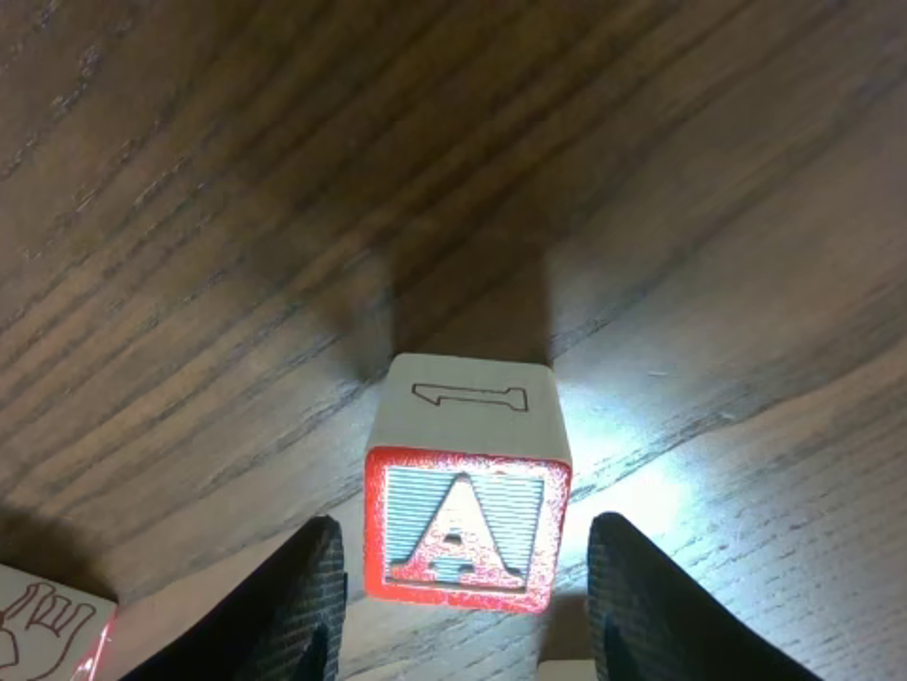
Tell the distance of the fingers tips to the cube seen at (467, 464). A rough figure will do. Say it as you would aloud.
Two centimetres.

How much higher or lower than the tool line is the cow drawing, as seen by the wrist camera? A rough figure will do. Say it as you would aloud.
Four centimetres down.

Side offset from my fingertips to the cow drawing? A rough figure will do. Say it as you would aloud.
Nine centimetres to the left.

